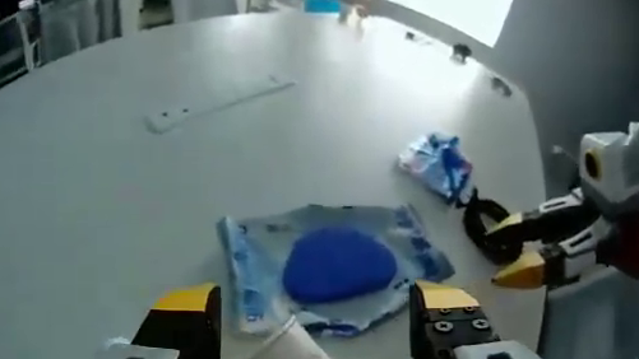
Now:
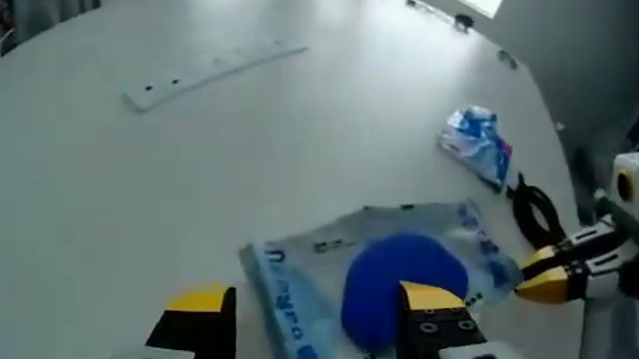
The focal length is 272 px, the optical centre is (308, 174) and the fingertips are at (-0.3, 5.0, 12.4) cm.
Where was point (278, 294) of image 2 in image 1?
[237, 250]
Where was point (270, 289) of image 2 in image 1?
[232, 245]
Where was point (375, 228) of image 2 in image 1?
[318, 221]
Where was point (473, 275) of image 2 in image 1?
[402, 264]
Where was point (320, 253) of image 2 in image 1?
[272, 232]
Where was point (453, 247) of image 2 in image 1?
[387, 241]
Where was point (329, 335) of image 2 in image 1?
[270, 287]
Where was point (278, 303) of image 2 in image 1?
[236, 256]
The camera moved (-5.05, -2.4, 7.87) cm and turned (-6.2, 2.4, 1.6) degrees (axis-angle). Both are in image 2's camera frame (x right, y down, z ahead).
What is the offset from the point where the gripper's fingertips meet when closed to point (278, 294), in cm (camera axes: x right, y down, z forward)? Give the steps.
Match in image 1: (237, 250)
Lens distortion: small
Corrected for the turn = (237, 250) rotated by (6.2, -2.4, -1.6) degrees = (228, 222)
Shift in y = 222 - 294 = -72 px
Pixels from centre = 222 - 174 = 48 px
Depth = (focal length · move down - pixels from centre · move ahead) / shift = (272 · (-2.4) - 48 · 7.87) / (-72) = (-652.8 - 377.76) / (-72) = -1030.56 / (-72) = 14.3 cm
Right of the camera ≈ -1.7 cm
Down from the camera ≈ 6.8 cm
From the fingertips = (right, down, depth) - fingertips = (-1.7, 6.8, 14.3) - (-0.3, 5.0, 12.4) = (-1.4, 1.8, 1.9) cm
Between the fingers? no
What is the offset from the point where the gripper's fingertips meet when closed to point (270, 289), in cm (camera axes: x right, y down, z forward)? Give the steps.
Match in image 1: (232, 245)
Lens distortion: small
Corrected for the turn = (232, 245) rotated by (6.2, -2.4, -1.6) degrees = (223, 217)
Shift in y = 217 - 289 = -72 px
Pixels from centre = 217 - 174 = 43 px
Depth = (focal length · move down - pixels from centre · move ahead) / shift = (272 · (-2.4) - 43 · 7.87) / (-72) = (-652.8 - 338.41) / (-72) = -991.21 / (-72) = 13.8 cm
Right of the camera ≈ -2.1 cm
Down from the camera ≈ 6.2 cm
From the fingertips = (right, down, depth) - fingertips = (-2.1, 6.2, 13.8) - (-0.3, 5.0, 12.4) = (-1.8, 1.2, 1.4) cm
Between the fingers? maybe
